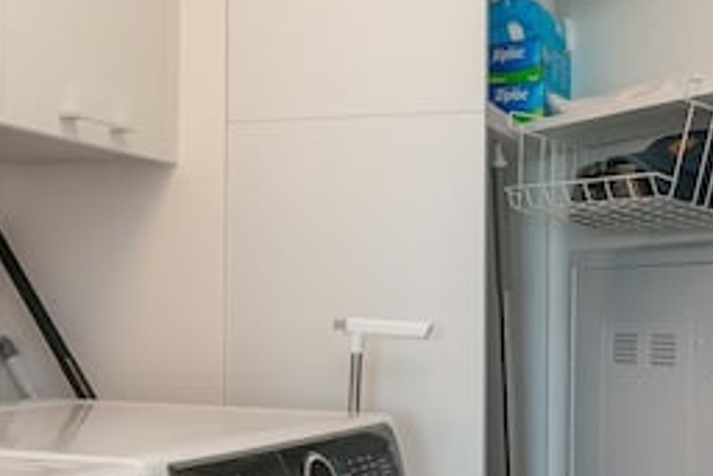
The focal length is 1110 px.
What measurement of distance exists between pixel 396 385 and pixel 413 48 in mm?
577

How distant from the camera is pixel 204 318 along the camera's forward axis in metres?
2.04

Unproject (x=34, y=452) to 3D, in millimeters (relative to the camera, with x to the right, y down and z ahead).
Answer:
(-353, 237, 1216)

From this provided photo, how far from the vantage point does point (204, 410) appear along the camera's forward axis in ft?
5.74

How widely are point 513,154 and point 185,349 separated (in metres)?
0.78

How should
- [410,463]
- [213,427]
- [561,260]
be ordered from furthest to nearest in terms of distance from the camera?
1. [561,260]
2. [410,463]
3. [213,427]

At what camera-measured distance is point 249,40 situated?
6.74 feet

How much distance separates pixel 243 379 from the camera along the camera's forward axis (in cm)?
201

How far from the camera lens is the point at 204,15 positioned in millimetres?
2083

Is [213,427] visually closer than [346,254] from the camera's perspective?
Yes

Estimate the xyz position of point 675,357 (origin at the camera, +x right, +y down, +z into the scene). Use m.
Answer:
(0.60, 0.23, 2.06)

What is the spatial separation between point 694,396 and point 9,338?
4.26 ft

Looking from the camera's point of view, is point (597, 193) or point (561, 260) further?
point (561, 260)

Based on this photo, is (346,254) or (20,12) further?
(346,254)

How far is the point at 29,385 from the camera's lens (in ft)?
6.93

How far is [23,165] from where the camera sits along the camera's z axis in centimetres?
217

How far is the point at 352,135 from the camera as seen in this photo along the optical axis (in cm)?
198

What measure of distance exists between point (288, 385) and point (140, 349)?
301 mm

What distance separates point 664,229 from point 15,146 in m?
1.16

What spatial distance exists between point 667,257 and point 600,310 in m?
0.21

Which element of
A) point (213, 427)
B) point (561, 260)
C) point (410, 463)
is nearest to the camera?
point (213, 427)

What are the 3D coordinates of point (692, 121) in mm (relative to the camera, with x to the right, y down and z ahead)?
(567, -194, 1899)

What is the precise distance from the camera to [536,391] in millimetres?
2331
